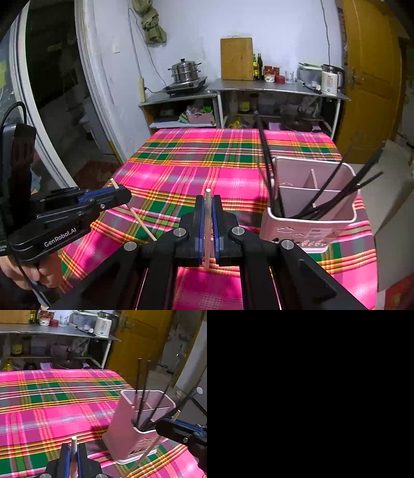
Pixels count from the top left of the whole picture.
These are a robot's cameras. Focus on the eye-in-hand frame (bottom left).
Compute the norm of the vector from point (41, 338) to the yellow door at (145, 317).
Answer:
116.9 cm
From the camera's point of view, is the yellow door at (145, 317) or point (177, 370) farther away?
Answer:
Point (177, 370)
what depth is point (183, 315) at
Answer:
289.7 cm
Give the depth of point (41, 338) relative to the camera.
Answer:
137.0 cm
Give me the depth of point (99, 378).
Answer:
67.0 cm
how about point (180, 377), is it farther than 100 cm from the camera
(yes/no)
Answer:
Yes
